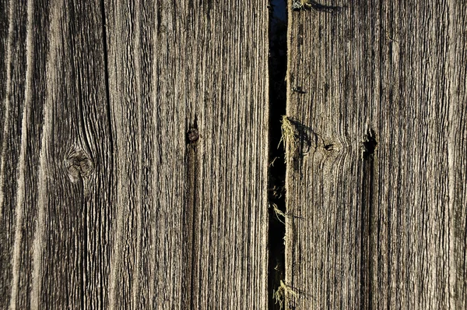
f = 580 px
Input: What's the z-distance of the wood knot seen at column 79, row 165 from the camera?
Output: Around 13.4 inches.
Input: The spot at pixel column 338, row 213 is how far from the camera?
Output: 13.3 inches, roughly.
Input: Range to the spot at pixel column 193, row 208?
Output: I'd say 13.4 inches.
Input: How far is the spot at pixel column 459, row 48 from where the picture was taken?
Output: I'd estimate 13.2 inches.
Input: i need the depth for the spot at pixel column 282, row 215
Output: Approximately 13.4 inches.
